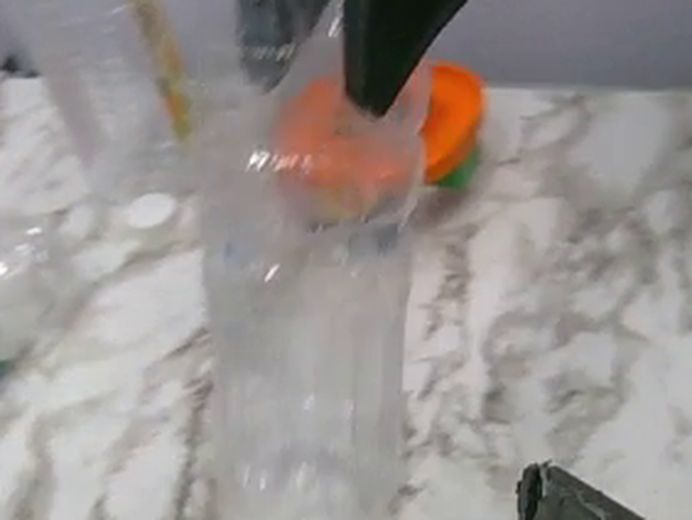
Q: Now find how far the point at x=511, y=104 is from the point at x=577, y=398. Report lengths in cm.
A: 28.1 cm
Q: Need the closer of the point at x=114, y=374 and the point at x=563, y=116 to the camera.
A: The point at x=114, y=374
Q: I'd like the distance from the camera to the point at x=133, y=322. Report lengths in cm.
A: 62.5 cm
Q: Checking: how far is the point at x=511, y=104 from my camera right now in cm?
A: 72.9 cm
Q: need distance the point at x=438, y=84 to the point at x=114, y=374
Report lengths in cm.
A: 28.6 cm
